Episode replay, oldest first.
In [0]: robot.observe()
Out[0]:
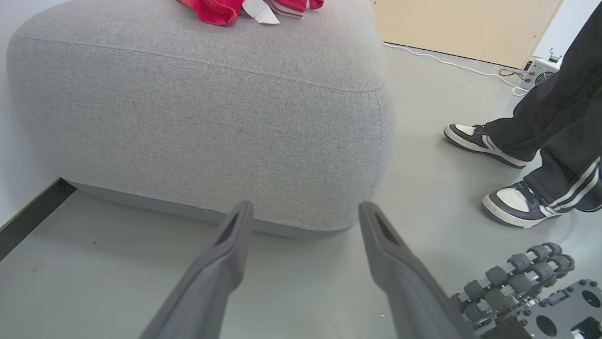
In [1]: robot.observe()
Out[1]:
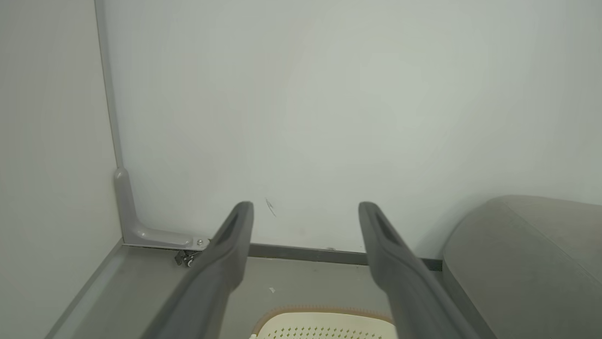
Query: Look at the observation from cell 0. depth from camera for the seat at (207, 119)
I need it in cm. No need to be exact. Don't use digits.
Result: thirty-one centimetres
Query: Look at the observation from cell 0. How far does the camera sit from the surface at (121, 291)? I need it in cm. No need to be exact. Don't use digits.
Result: forty-one centimetres
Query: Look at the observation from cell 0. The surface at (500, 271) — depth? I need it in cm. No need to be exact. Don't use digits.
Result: thirty centimetres
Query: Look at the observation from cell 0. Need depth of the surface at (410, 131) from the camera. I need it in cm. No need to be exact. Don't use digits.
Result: ninety-one centimetres
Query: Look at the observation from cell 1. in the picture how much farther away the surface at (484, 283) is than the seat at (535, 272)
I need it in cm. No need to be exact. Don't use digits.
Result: ten centimetres
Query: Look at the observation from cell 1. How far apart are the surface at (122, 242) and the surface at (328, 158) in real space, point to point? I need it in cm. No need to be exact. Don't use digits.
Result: fifty centimetres
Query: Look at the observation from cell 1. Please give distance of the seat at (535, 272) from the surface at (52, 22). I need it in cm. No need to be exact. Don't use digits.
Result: eighty-five centimetres
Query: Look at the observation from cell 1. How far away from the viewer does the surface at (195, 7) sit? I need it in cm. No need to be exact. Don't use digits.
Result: forty-five centimetres
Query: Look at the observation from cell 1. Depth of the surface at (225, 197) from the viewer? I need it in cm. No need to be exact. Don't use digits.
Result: sixty-four centimetres
